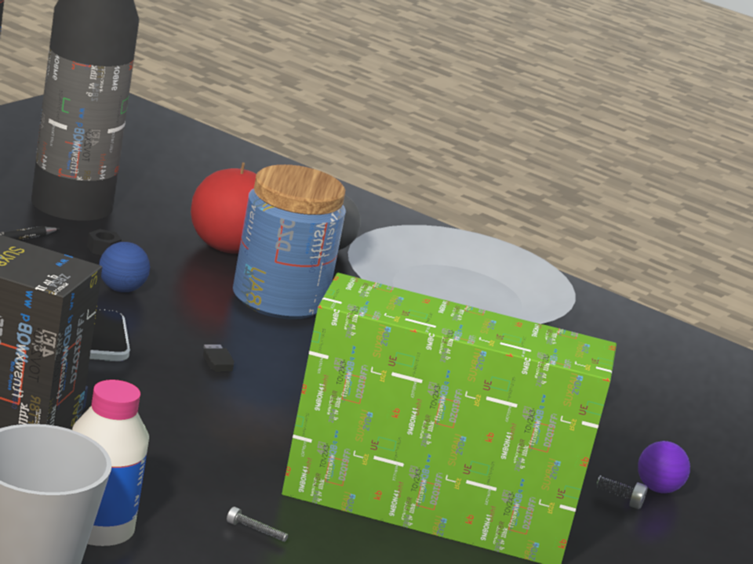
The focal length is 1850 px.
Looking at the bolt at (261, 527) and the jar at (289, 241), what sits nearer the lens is the bolt.
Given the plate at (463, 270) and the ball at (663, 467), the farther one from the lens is the plate.
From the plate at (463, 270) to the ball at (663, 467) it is 1.3 ft.
